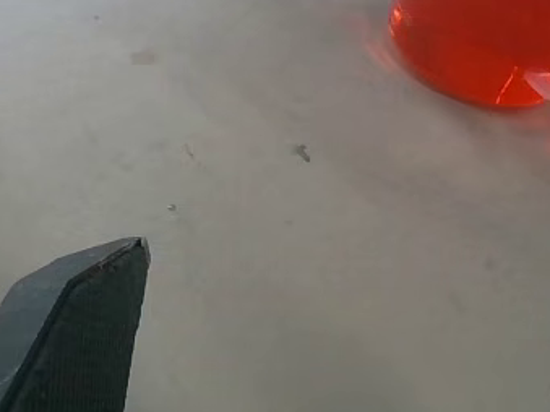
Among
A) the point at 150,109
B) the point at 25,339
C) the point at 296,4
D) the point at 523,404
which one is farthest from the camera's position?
the point at 296,4

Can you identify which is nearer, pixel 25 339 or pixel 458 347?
pixel 25 339

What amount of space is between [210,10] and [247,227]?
113 mm

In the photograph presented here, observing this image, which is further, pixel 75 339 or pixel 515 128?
pixel 515 128

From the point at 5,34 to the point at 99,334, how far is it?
172mm

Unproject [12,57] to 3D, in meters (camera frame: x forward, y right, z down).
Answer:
(0.213, -0.085, -0.048)

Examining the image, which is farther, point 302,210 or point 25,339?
point 302,210

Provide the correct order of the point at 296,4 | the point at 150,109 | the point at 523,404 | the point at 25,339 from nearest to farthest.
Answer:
the point at 25,339, the point at 523,404, the point at 150,109, the point at 296,4

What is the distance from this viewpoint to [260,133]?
0.21 meters

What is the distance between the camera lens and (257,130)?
21.4 centimetres

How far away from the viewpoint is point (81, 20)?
234 millimetres

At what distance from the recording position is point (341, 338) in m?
0.16

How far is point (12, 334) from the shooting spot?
6.9 centimetres

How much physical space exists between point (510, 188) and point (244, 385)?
0.414 feet

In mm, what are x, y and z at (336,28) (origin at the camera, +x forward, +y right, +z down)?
(269, 26, -74)

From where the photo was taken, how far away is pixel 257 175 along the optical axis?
0.20 meters

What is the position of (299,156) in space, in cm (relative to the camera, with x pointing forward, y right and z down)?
(21.0, 0.8, -1.6)

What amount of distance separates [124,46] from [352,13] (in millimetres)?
105

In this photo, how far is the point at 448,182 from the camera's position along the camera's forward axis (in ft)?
0.71

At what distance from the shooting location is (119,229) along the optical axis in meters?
0.17

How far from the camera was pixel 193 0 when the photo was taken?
0.26 m

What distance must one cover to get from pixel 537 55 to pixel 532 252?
8.4cm

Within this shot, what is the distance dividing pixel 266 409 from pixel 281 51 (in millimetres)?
148
